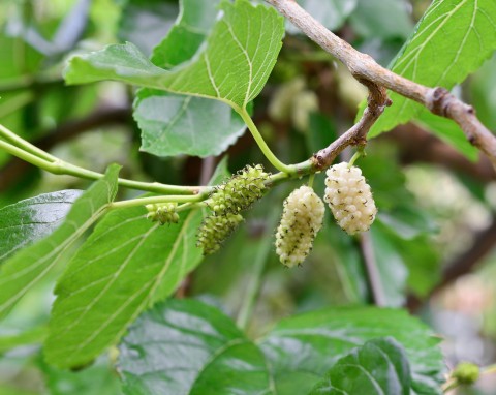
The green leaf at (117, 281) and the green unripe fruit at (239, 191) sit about 6.6 cm from each other.
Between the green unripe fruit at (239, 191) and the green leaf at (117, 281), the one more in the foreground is the green unripe fruit.
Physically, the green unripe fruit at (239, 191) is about 1.7 cm in length.
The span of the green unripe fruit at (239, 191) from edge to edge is 0.9 cm.
